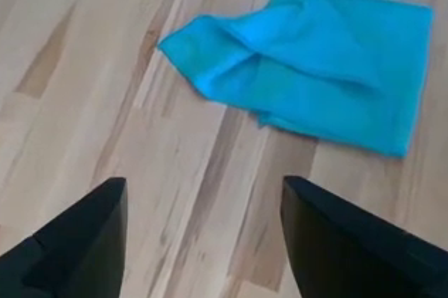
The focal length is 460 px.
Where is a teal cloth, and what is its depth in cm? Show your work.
Location: (314, 61)
Opposite edges: (179, 31), (423, 84)
Apparent size = sqrt((423 - 179)**2 + (84 - 31)**2) = 250 px
Real size ~ 22.7 cm
Distance from the camera = focal length * real size / apparent size = 460 * 22.7 / 250 = 41.8 cm
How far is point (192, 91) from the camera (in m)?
0.44
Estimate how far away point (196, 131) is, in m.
0.43
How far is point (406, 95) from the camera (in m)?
0.40
